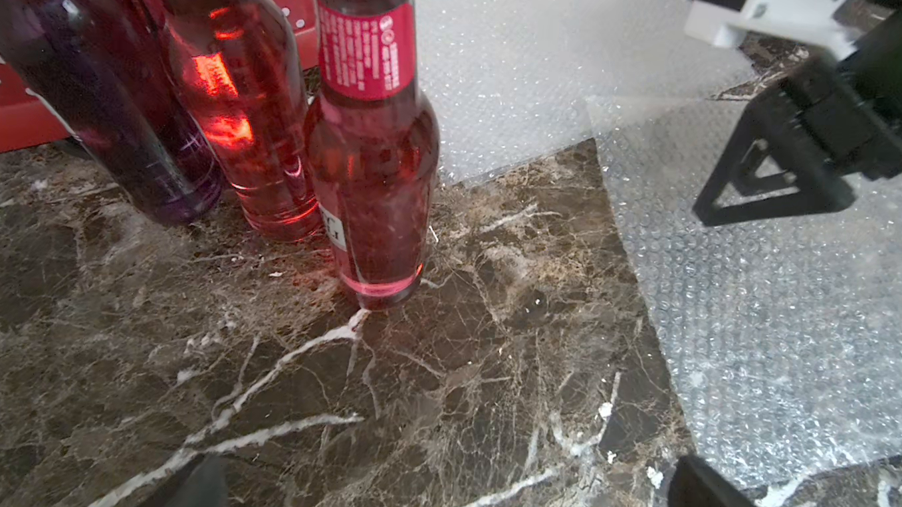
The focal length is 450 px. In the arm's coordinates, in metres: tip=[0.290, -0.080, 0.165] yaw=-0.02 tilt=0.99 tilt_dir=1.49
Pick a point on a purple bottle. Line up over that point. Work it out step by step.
Purple bottle: pixel (90, 55)
Spot straight below the gripper: (421, 491)
Offset right in the image ≈ -0.144 m
Offset up in the image ≈ 0.145 m
Image right, in the arm's axes = (cos(yaw), sin(yaw)) = (cos(-0.02), sin(-0.02)) = (1.000, -0.020)
Image up, in the arm's axes = (-sin(yaw), cos(yaw)) = (0.020, 1.000)
Move = offset right * image right + offset up * image up = -0.144 * (1.000, -0.020) + 0.145 * (0.020, 1.000) = (-0.141, 0.148) m
New position = tip + move = (0.290, -0.080) + (-0.141, 0.148) = (0.149, 0.068) m
Length of the move = sqrt((-0.141)^2 + 0.148^2) = 0.204 m
Lined up already (within 0.02 m)? 0.204 >= 0.02, so no
